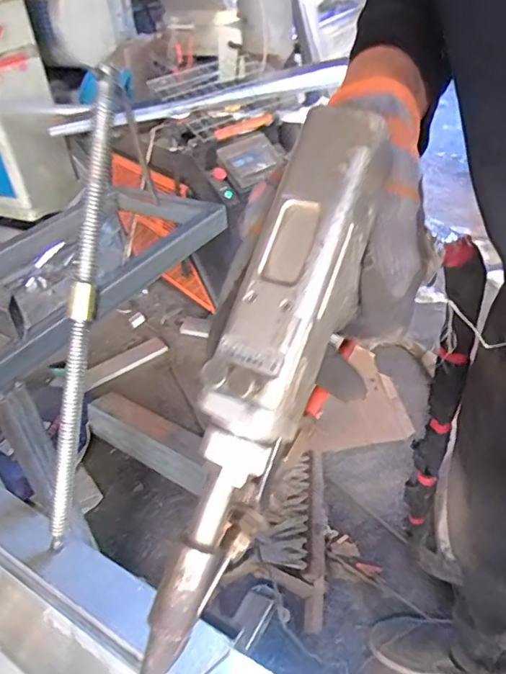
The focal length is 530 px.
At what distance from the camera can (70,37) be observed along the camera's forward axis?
2191 mm

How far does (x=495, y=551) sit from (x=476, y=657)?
14.95 inches

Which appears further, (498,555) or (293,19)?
(293,19)

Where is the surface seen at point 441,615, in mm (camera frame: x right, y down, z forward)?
(394, 583, 1103)

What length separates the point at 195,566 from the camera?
0.198m

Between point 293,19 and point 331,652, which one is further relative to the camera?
point 293,19

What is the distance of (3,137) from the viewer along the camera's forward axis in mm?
2095

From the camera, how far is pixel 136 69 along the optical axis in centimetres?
230.6

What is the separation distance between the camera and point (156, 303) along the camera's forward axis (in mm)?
2018

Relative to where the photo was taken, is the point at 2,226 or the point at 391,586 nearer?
the point at 391,586

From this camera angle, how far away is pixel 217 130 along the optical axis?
157.5cm

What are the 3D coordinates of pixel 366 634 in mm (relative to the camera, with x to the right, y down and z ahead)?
(232, 609, 1078)

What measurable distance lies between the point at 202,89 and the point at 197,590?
1.756 metres

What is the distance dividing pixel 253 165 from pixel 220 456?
1.565m

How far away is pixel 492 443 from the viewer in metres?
0.572

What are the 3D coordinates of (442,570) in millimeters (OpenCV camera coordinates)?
(381, 469, 1058)

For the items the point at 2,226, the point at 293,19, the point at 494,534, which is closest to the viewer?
the point at 494,534

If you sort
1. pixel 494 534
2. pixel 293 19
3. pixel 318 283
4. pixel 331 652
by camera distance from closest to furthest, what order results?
1. pixel 318 283
2. pixel 494 534
3. pixel 331 652
4. pixel 293 19

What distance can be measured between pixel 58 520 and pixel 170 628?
0.162 meters

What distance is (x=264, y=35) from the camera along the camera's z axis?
80.07 inches

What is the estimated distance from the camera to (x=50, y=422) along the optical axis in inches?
32.99

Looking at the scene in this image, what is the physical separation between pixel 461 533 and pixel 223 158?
48.62 inches

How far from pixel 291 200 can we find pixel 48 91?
2432 millimetres
